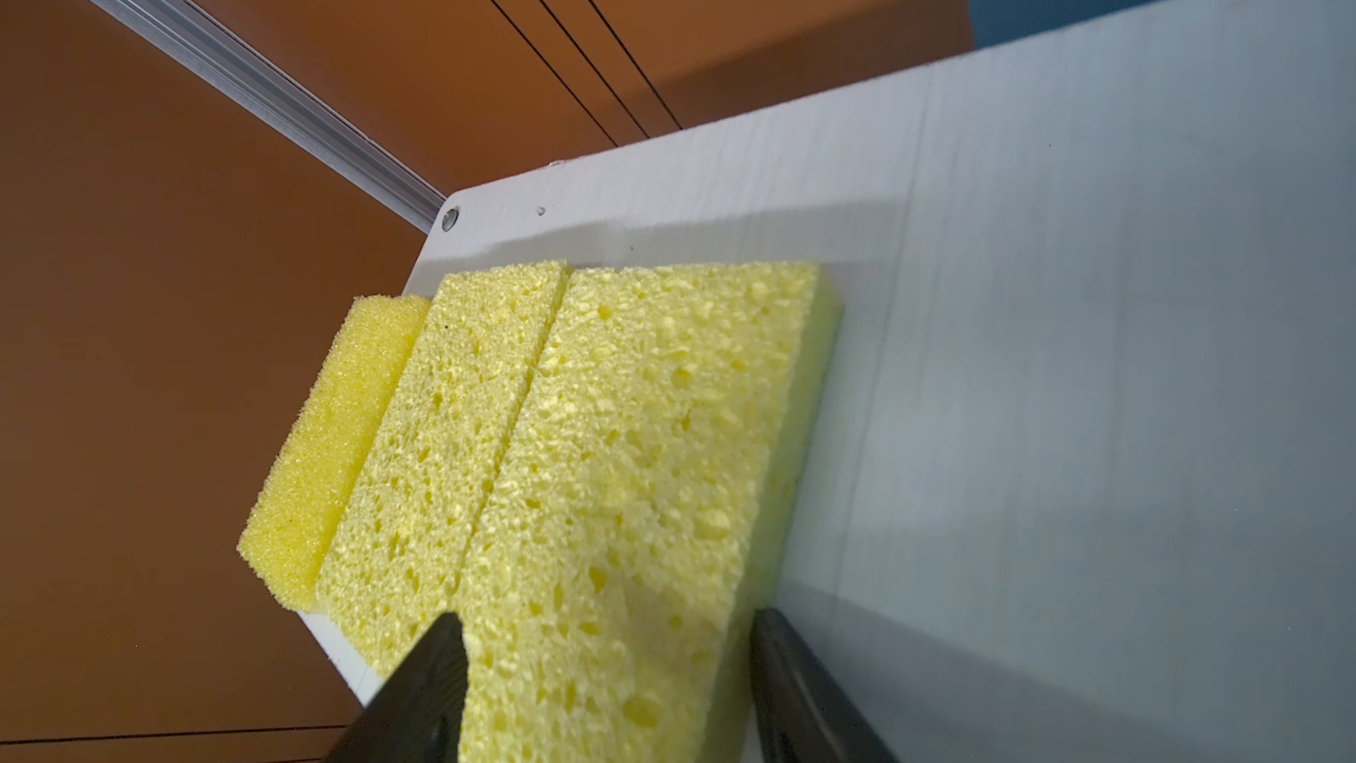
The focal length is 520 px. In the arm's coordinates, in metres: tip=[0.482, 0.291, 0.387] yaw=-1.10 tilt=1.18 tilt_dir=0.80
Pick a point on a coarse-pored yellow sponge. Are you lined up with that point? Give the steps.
Coarse-pored yellow sponge: pixel (422, 489)
Spot straight below the gripper: (625, 640)
Error right in the picture ~ -0.076 m
Error up in the picture ~ 0.044 m
Picture right, in the arm's axes = (cos(yaw), sin(yaw)) = (cos(-1.10), sin(-1.10)) = (0.454, -0.891)
Picture up, in the arm's axes = (-sin(yaw), cos(yaw)) = (0.891, 0.454)
Move = error right * picture right + error up * picture up = -0.076 * (0.454, -0.891) + 0.044 * (0.891, 0.454) = (0.005, 0.088) m
Target = tip + move = (0.482, 0.291) + (0.005, 0.088) = (0.487, 0.379) m
Length of the move = sqrt(0.005**2 + 0.088**2) = 0.088 m
Lined up (within 0.02 m)? 0.088 >= 0.02, so no
